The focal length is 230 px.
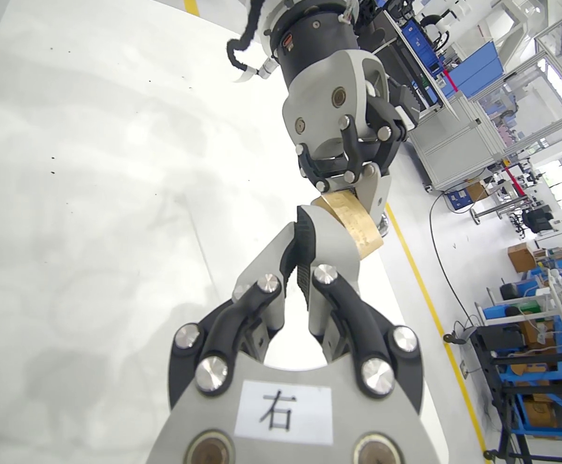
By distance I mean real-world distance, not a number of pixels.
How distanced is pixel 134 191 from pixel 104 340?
171 mm

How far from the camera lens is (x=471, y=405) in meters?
1.742

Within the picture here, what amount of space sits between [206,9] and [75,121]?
7.152 feet

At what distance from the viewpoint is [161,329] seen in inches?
9.68

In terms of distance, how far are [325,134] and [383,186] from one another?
55mm

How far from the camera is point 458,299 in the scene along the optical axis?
2.277m

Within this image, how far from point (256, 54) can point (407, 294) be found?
1963 mm

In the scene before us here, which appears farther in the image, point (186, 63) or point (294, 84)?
point (186, 63)

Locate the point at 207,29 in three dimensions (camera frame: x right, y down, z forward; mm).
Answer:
(-164, -447, 452)

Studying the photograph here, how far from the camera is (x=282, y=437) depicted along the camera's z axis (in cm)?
5.6

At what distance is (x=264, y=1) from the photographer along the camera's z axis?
14.0 centimetres

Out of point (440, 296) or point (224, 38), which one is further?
point (440, 296)

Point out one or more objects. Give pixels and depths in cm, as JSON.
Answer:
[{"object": "padlock", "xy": [355, 223], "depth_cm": 14.8}]

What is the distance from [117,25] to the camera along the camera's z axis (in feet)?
1.107

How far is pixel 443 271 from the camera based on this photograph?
7.705ft

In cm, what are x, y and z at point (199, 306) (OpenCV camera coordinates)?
(-9.7, 8.9, 27.3)

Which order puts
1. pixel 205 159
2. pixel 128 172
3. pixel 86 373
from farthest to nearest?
pixel 205 159 → pixel 128 172 → pixel 86 373

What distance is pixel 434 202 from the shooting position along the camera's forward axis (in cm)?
290.8
